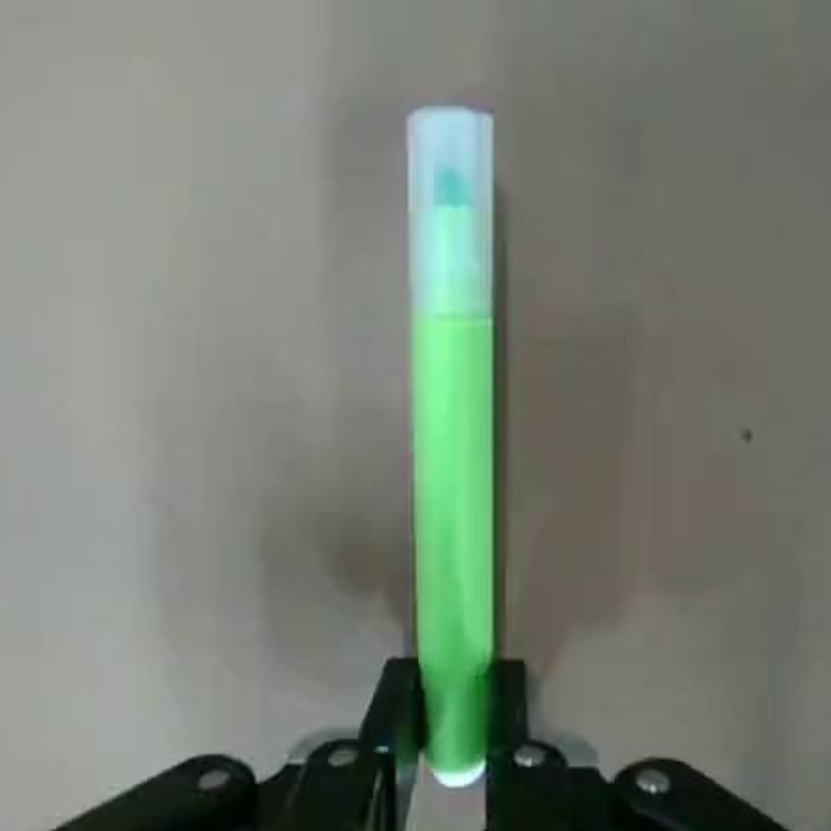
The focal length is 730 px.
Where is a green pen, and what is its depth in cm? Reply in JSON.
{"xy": [455, 490], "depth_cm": 13.1}
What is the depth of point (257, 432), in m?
0.15
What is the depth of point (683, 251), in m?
0.14
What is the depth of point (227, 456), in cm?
15.6
